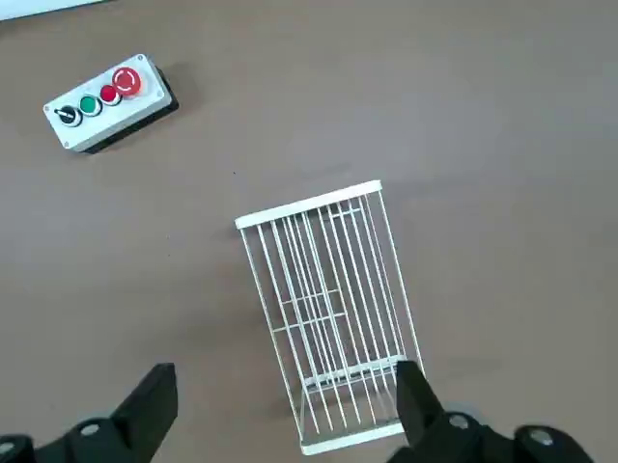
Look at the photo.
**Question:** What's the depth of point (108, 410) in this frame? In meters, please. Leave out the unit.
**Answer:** 0.648

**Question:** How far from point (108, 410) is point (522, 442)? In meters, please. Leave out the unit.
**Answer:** 0.736

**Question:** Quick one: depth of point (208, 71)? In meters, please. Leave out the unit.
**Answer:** 0.598

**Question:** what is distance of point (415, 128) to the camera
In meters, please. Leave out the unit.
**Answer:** 0.603

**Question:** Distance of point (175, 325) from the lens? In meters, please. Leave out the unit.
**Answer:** 0.634

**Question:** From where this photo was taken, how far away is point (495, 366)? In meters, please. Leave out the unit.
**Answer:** 0.637

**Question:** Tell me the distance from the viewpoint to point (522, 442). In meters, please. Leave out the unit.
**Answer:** 0.091

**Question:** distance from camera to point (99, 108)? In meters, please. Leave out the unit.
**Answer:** 0.535

